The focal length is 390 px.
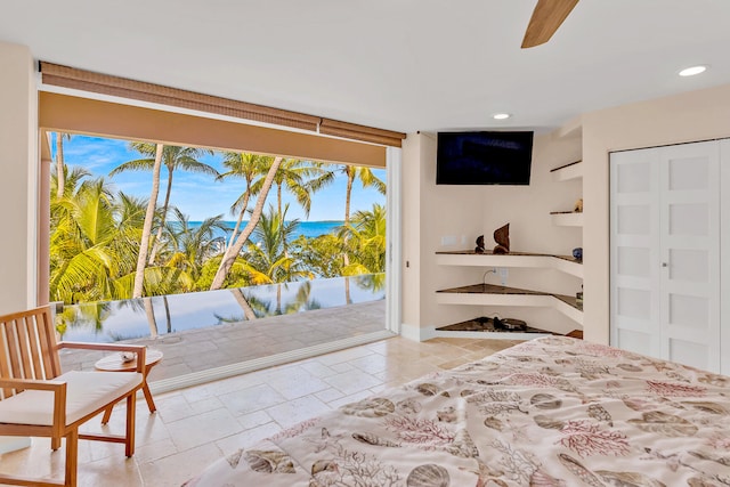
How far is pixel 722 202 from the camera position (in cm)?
287

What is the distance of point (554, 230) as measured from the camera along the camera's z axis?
14.8ft

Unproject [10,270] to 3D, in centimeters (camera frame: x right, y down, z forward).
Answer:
(-205, 16, 226)

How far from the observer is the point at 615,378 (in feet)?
5.33

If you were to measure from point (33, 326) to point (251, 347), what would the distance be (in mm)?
2234

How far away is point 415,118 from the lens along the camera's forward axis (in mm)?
3801

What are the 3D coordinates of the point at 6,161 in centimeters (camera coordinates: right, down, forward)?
(-208, -48, 226)

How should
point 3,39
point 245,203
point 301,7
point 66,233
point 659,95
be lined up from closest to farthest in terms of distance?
point 301,7 < point 3,39 < point 659,95 < point 66,233 < point 245,203

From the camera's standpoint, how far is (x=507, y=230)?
4629mm

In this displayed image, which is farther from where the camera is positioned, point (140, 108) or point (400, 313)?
point (400, 313)

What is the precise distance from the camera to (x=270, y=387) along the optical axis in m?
3.17

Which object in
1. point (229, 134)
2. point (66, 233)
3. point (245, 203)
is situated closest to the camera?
point (229, 134)

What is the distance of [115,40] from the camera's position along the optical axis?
86.6 inches

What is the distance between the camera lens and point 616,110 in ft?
11.2

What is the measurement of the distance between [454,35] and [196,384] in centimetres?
313

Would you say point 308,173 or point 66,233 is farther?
point 308,173

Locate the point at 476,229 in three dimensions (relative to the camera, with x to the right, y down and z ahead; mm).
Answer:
(1427, -176, 5000)

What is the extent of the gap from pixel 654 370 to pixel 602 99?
2.40 m

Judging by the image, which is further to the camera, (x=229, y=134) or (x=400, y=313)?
(x=400, y=313)

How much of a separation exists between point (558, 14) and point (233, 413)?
292 centimetres

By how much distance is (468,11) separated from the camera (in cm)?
188

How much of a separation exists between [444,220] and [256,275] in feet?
19.7

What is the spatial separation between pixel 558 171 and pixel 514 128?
687mm
